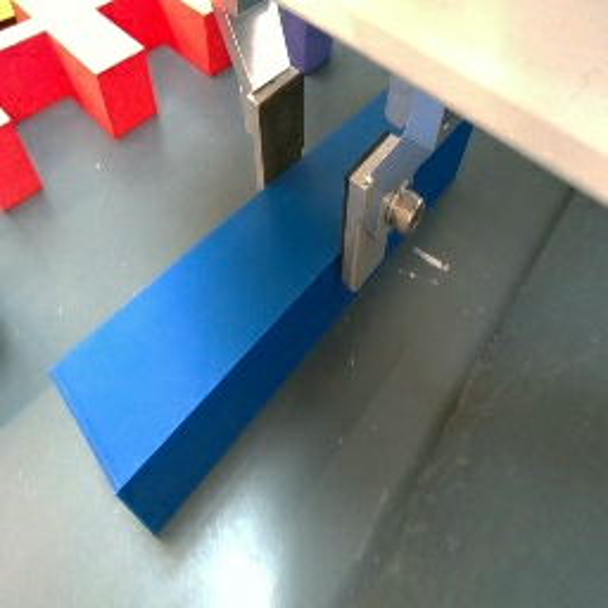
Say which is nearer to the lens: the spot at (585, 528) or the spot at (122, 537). The spot at (585, 528).
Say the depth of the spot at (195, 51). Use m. Roughly 0.246 meters.
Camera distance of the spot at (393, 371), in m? Roughly 0.153 meters.
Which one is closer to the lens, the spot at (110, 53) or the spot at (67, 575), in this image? The spot at (67, 575).
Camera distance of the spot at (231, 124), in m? Roughly 0.225 meters.
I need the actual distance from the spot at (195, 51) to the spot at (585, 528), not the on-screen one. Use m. Roughly 0.268 meters.
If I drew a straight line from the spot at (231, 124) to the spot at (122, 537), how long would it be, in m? Roughly 0.175 meters.
